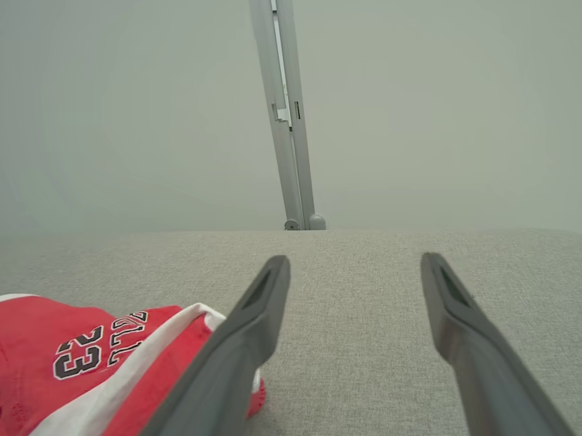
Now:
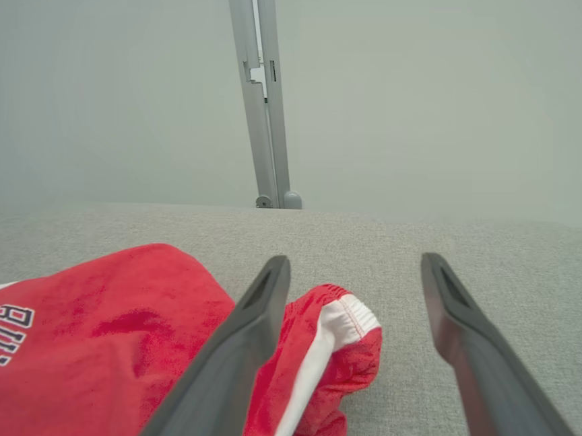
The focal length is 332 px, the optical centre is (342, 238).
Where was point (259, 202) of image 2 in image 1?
[287, 226]
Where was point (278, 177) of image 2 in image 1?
[304, 201]
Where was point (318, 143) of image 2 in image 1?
[339, 169]
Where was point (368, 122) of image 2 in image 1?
[382, 148]
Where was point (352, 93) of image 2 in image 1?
[367, 124]
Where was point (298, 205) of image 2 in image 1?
[323, 226]
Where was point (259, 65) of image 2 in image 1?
[285, 104]
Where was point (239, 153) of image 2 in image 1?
[268, 181]
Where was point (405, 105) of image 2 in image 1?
[416, 132]
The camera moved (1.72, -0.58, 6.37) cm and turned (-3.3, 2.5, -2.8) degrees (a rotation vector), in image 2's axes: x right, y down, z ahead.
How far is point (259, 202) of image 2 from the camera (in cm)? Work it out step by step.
Same point in image 1: (287, 226)
Lens distortion: small
Without the rotation = (287, 226) rotated by (3.3, -2.5, 2.8) degrees = (273, 204)
Parallax in x = 273 − 259 = 14 px
Pixels from centre = 273 − 342 = -69 px
Depth = (focal length × move right − pixels from centre × move ahead) / parallax = (332 × 1.72 − (-69) × 6.37) / 14 = (571.04 − (-439.53)) / 14 = 1010.57 / 14 = 72.2 cm
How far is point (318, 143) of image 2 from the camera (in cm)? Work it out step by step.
Same point in image 1: (339, 169)
Lens distortion: small
Without the rotation = (339, 169) rotated by (3.3, -2.5, 2.8) degrees = (328, 148)
Parallax in x = 328 − 318 = 10 px
Pixels from centre = 328 − 342 = -14 px
Depth = (focal length × move right − pixels from centre × move ahead) / parallax = (332 × 1.72 − (-14) × 6.37) / 10 = (571.04 − (-89.18)) / 10 = 660.22 / 10 = 66.0 cm
